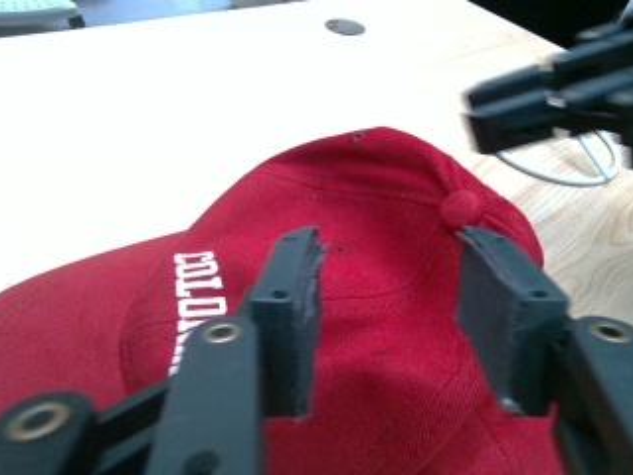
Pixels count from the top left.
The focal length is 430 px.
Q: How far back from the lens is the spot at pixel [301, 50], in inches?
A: It's roughly 18in from the lens.
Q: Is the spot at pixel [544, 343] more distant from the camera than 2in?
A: yes
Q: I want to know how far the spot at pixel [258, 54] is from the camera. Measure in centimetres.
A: Around 44cm.
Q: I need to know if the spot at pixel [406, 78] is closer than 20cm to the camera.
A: no
